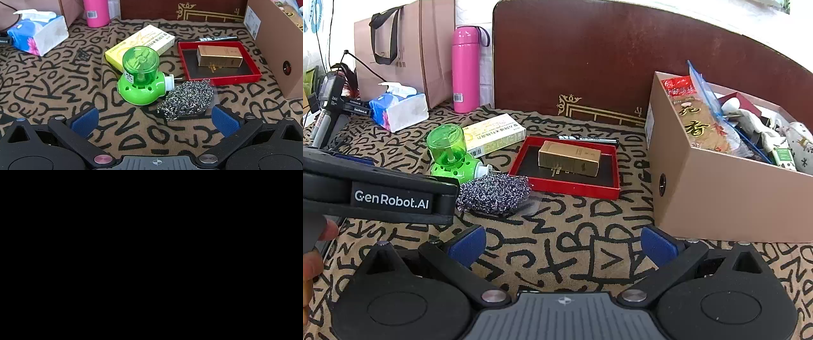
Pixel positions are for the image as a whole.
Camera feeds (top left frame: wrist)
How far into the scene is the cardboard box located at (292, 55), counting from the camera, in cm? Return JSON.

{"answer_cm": 23.9}

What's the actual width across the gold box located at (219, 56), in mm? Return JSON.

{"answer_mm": 39}

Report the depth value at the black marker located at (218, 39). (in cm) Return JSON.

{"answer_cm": 35.8}

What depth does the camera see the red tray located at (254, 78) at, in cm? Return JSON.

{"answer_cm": 28.0}

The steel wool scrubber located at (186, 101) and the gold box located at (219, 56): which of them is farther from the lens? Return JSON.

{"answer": "gold box"}

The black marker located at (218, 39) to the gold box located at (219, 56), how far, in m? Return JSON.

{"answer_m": 0.071}

